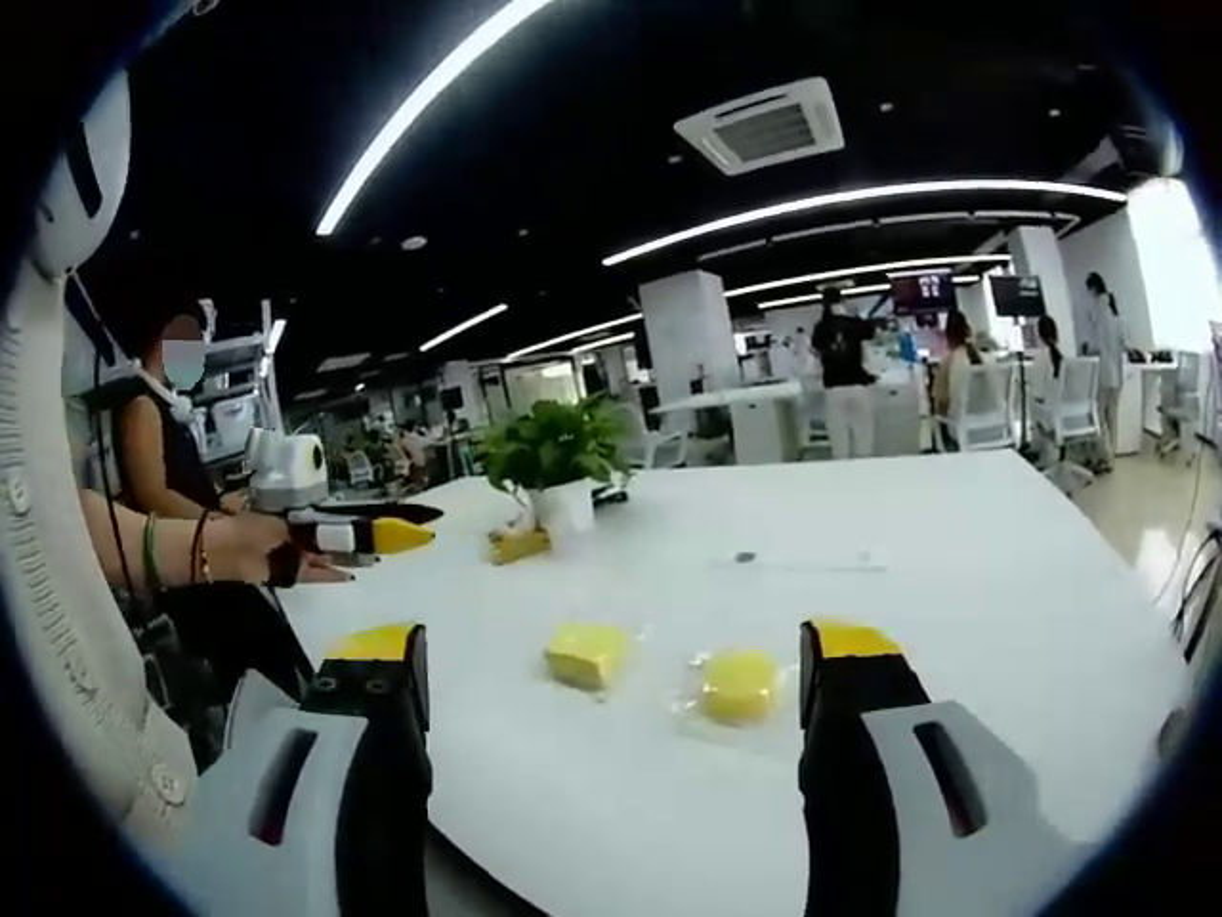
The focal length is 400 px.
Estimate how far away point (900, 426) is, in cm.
254.2
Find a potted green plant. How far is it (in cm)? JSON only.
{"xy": [548, 453], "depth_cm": 82.5}
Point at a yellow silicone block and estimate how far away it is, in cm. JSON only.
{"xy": [583, 654], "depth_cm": 42.1}
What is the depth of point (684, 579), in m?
0.630
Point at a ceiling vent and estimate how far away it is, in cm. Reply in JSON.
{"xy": [778, 125], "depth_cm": 169.0}
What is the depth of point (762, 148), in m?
1.987
